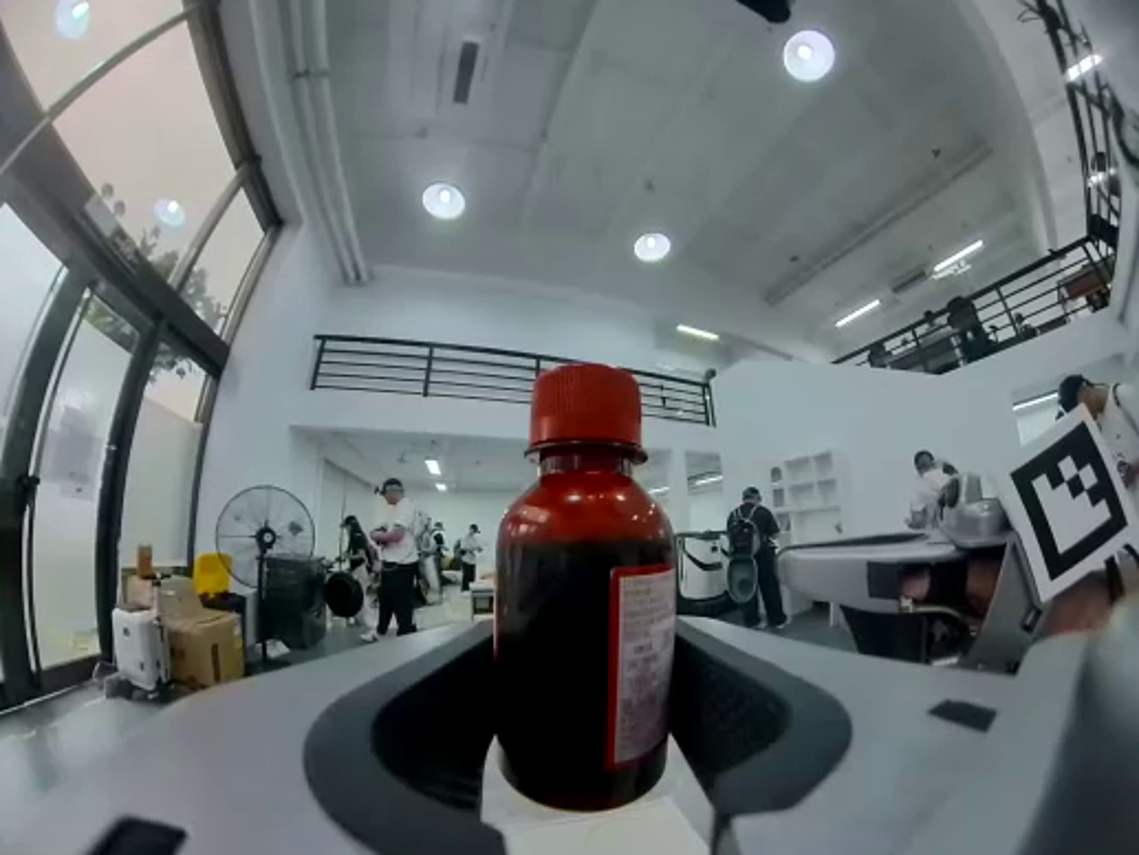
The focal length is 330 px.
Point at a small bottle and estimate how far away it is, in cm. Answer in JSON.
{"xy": [584, 602], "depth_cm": 7.7}
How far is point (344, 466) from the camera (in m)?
4.52
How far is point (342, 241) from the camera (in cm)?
330.2
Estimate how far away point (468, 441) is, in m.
4.29
